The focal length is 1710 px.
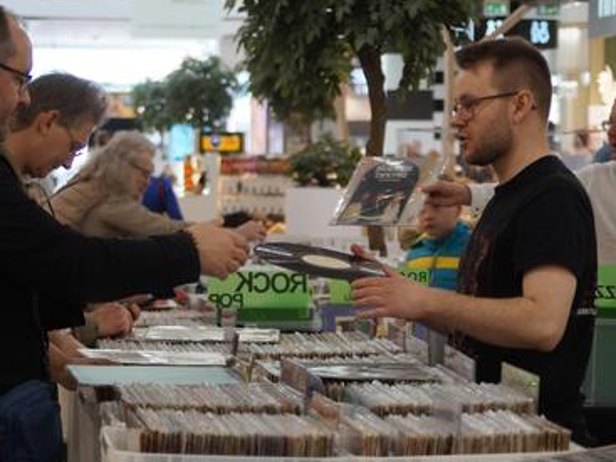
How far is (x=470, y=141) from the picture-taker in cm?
382

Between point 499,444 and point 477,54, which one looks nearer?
point 499,444

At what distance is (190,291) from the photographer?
273 inches

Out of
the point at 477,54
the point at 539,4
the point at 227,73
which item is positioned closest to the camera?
the point at 477,54

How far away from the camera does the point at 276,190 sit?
12681mm

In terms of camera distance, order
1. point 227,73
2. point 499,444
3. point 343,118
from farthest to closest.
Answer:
point 227,73 > point 343,118 > point 499,444

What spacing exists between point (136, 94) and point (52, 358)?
90.2 ft

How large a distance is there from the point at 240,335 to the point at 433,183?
66cm

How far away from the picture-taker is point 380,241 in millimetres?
8059

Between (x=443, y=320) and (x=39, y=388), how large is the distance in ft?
2.94

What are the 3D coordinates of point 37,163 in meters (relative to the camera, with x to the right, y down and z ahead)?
(-0.73, -0.18, 4.57)

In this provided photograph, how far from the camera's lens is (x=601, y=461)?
8.57 feet

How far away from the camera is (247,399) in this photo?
10.4 feet

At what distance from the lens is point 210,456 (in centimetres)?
273

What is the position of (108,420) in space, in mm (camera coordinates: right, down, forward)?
(-346, 329, 2955)

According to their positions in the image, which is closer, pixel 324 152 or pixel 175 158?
pixel 324 152

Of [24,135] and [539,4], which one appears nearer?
[24,135]

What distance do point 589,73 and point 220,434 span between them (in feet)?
57.1

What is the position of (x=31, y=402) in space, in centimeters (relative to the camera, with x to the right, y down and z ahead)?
(-49, 31, 303)

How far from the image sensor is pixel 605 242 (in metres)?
5.86

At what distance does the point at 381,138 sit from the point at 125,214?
1.18m

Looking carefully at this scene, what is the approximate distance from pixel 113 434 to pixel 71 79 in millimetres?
2071

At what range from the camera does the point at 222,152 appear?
23706 mm
